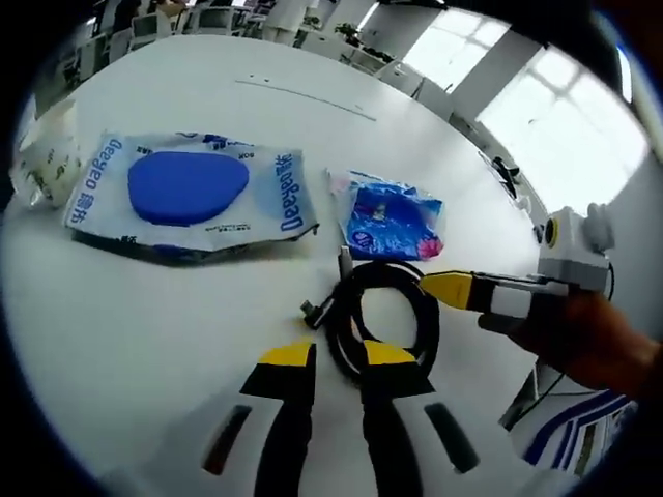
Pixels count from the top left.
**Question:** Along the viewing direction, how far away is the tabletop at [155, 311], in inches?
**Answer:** Approximately 4 inches.

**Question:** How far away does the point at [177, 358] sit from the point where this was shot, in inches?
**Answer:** The point at [177, 358] sits about 3 inches away.

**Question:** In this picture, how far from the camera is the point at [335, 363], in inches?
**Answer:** Depth: 5 inches.

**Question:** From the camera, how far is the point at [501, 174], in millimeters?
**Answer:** Approximately 1119 millimeters.

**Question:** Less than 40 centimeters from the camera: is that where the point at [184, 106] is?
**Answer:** yes

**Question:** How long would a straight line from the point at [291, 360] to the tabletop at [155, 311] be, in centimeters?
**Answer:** About 9 centimeters apart.

